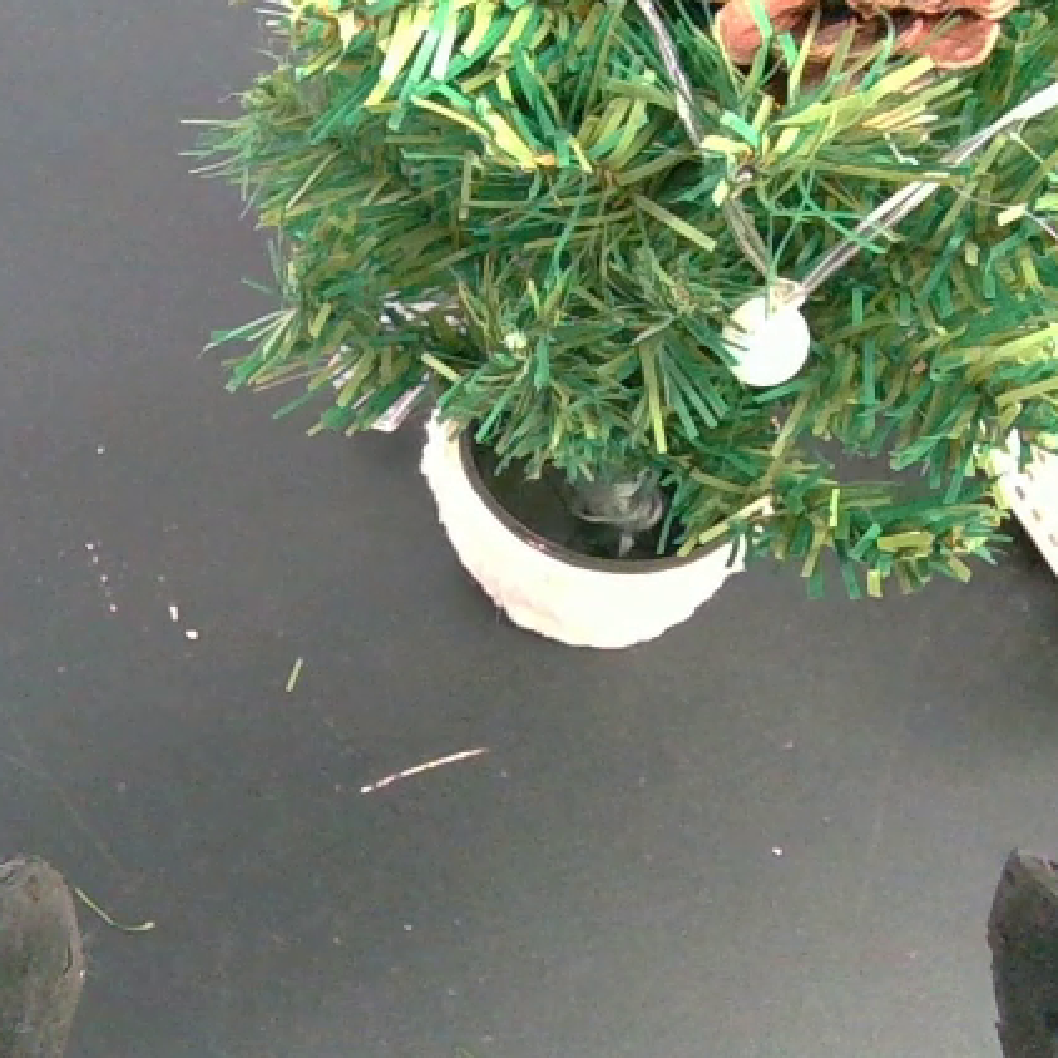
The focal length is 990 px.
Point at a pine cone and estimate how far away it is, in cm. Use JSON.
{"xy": [943, 8], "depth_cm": 13.0}
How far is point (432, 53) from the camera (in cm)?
13.8
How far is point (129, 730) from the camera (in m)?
0.32
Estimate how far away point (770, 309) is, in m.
0.16
